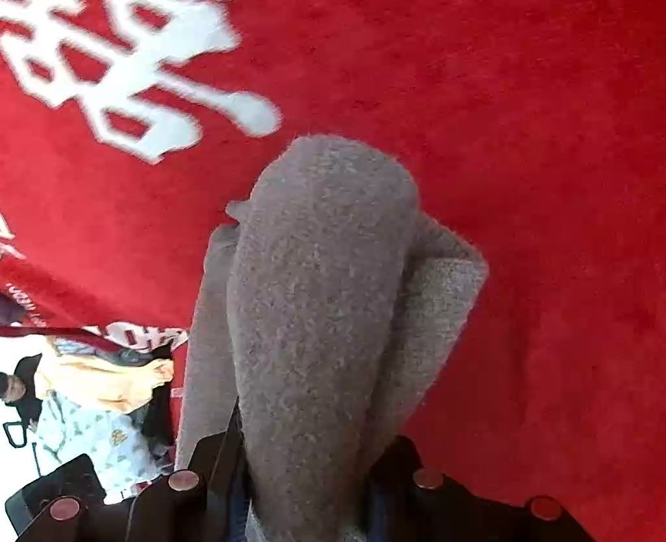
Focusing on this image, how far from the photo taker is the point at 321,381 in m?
0.09

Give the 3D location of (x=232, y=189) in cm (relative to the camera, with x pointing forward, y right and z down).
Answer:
(25.5, -6.6, -5.5)

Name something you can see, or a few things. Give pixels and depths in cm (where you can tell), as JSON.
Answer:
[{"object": "red cloth", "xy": [604, 89], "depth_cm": 12.2}, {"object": "seated person", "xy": [14, 387]}, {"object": "grey garment", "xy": [319, 290], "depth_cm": 9.3}]

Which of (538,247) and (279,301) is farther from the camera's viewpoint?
(538,247)

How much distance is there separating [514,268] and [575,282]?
3.2cm

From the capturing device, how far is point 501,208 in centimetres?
17.4

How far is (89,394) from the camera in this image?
101.6 cm

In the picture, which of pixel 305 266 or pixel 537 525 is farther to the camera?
pixel 305 266

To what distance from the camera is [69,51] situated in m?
0.14

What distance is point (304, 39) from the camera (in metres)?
0.15

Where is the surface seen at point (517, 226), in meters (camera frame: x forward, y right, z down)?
(0.166, 0.084, -0.021)

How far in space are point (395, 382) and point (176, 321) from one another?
69.0 cm

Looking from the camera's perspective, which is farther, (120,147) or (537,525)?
(120,147)

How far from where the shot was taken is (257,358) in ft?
0.30

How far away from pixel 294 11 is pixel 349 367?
0.13 m

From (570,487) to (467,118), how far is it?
175 millimetres

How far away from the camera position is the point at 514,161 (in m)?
0.17

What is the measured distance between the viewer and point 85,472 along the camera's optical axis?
24.8 centimetres
